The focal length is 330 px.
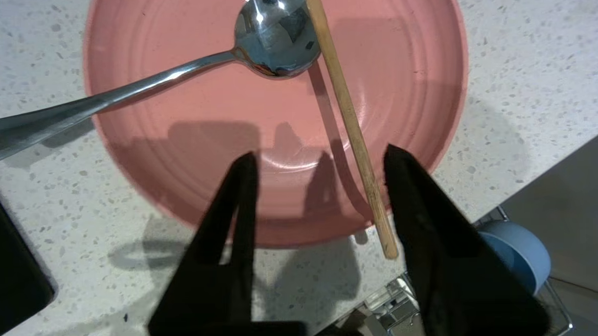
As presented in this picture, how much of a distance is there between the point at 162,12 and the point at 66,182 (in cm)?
11.2

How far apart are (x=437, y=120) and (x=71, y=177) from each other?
20.8 cm

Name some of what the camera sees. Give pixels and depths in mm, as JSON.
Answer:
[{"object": "polished metal spoon", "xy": [273, 36], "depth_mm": 177}]

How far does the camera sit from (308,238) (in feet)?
0.541

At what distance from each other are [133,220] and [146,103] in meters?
0.067

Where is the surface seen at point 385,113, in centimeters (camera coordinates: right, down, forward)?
(4.9, -3.2, 19.4)

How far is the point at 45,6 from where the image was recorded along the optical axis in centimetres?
19.9

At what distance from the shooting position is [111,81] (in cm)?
17.7

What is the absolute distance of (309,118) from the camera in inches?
7.66

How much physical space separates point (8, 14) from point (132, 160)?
128 mm

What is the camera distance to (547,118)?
0.655 ft

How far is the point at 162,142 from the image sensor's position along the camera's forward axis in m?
0.185

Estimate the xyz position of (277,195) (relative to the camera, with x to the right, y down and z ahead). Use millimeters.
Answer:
(-13, 15, 187)

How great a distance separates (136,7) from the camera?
0.600ft

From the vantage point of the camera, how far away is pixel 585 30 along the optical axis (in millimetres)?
205
